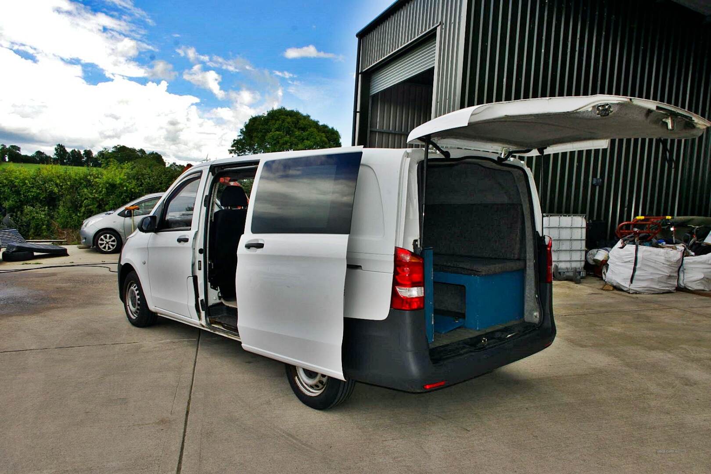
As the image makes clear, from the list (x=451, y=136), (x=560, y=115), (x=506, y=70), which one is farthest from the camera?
(x=506, y=70)

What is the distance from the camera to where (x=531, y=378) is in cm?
387

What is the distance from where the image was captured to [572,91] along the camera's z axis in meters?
9.83

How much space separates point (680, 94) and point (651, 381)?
945 cm

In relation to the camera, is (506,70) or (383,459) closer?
(383,459)

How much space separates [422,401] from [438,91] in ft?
25.5

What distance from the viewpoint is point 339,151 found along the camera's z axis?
302cm

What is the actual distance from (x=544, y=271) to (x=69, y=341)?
4671 mm

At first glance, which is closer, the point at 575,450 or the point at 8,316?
the point at 575,450

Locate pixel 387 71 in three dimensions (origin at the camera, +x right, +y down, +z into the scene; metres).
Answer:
(0.86, -4.42, 12.22)

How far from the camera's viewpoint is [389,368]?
8.65ft

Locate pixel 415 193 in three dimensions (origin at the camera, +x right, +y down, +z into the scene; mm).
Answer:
(358, -257, 2713)

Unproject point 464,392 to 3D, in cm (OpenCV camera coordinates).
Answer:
(86, 122, 359)

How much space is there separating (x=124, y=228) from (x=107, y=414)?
972 cm

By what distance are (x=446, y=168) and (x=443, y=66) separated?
6753mm

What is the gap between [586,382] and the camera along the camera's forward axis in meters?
3.81

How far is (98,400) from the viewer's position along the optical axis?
3.35 meters

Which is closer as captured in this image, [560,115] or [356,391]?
[560,115]

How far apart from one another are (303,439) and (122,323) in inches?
141

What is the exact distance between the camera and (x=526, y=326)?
11.7 feet

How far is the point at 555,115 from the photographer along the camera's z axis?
2.59m

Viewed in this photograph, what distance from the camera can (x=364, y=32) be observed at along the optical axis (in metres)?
12.9

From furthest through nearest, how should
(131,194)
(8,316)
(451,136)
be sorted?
(131,194)
(8,316)
(451,136)
